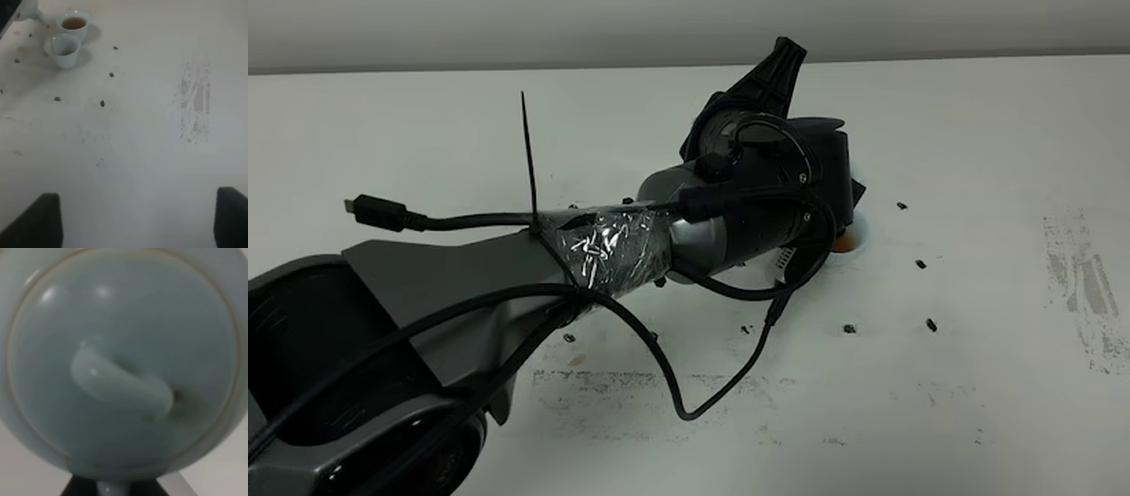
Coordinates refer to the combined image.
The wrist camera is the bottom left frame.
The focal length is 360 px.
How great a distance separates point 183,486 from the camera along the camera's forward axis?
1.401 feet

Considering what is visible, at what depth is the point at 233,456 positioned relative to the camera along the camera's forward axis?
353mm

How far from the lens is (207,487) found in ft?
1.43

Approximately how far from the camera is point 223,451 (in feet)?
1.17

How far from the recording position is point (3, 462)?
398 mm

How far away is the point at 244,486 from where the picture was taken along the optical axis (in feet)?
1.25

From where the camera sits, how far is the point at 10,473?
1.324 feet

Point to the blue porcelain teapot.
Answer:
[119,354]
